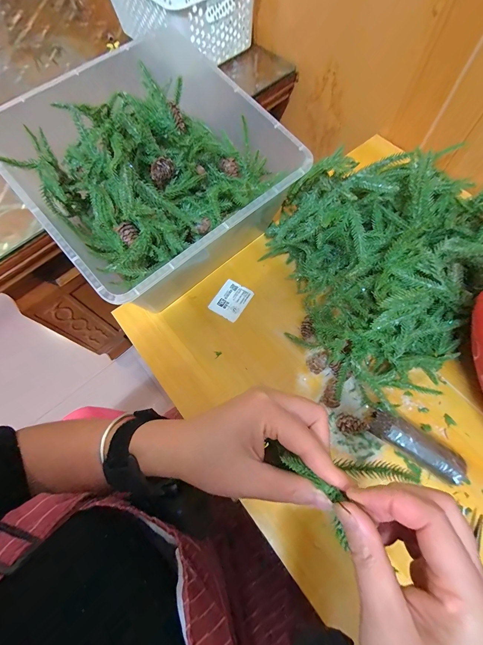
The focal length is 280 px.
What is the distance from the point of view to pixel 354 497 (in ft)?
0.532

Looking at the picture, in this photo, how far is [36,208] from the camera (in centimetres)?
29.8

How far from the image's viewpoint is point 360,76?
0.523 m

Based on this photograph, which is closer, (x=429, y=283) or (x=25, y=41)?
(x=429, y=283)

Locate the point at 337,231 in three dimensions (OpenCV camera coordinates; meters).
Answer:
(0.126, -0.119, 0.366)

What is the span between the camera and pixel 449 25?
1.288 ft

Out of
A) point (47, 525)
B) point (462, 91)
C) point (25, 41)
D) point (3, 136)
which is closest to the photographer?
point (47, 525)

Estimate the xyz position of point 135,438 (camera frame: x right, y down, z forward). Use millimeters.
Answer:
(-79, 86, 209)

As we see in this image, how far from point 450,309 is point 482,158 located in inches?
12.36

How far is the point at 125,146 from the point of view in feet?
1.008

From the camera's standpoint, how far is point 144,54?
0.418 meters

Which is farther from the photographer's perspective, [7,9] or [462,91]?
[7,9]

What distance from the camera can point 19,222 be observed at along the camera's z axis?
47.0 cm

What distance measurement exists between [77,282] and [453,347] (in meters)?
0.682

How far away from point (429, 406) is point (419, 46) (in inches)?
20.99

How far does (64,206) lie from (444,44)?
0.602 metres

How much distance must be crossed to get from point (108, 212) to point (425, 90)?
0.552 m

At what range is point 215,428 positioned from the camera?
0.183 metres

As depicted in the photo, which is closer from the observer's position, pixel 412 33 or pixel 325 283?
pixel 325 283

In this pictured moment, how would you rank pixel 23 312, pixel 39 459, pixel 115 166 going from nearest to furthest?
1. pixel 39 459
2. pixel 115 166
3. pixel 23 312

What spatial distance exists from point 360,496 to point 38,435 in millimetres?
274

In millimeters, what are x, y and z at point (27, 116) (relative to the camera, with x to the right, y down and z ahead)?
(-269, -258, 352)

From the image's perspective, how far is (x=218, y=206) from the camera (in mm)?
359
